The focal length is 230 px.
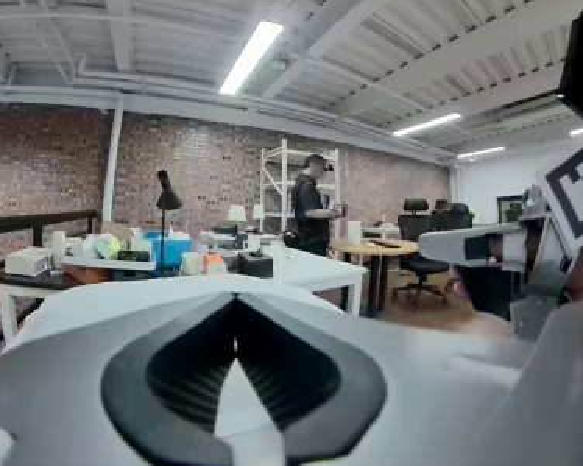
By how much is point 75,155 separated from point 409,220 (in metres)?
4.41

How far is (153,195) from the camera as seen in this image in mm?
2648

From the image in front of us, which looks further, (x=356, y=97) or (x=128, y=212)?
(x=356, y=97)

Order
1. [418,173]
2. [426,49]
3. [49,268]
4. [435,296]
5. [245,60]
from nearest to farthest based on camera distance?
[49,268]
[245,60]
[426,49]
[435,296]
[418,173]

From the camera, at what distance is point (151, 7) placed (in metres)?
1.28

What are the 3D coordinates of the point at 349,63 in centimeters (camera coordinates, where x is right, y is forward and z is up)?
(88.1, 263.8, 214.5)

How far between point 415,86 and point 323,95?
1.47m

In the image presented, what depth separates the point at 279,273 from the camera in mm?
1224

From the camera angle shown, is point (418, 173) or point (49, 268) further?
point (418, 173)

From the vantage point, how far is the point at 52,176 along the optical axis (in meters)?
1.90

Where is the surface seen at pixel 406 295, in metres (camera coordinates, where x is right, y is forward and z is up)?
(1.485, 3.113, -0.829)

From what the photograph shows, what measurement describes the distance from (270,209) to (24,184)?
3.45 metres

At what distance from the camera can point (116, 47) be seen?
4.714 ft

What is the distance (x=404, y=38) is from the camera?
212.8 cm

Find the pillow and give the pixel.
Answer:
(116,314)

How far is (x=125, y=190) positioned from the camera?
8.028 ft

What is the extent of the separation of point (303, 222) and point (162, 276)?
4.495 ft

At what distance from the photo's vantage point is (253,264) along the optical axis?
3.538ft
